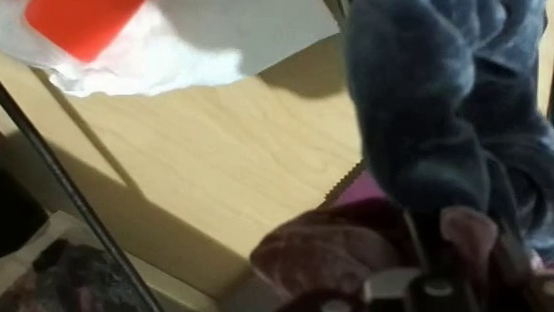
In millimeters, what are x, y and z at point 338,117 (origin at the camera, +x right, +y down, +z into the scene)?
(35, -22, 414)

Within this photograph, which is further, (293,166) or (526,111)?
(293,166)

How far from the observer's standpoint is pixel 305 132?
0.43 m

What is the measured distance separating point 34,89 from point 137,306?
156 millimetres

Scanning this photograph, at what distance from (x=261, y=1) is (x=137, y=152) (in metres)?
0.15

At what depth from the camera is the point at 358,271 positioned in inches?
6.09

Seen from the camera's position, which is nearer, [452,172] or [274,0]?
[452,172]

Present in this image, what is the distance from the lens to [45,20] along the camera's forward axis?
37.4 cm

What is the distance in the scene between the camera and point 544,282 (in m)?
0.13

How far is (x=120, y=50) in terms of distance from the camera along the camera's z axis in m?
0.39

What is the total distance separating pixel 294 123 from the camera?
42.3cm

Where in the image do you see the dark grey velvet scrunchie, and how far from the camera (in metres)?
(417, 76), 0.159 metres

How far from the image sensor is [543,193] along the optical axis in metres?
0.17

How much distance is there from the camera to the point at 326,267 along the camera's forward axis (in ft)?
0.52

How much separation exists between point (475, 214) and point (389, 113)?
0.03 m

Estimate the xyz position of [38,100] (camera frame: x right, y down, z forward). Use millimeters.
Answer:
(-141, -33, 447)

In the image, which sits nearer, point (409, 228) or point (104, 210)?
point (409, 228)

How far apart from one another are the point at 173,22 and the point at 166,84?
0.108 feet
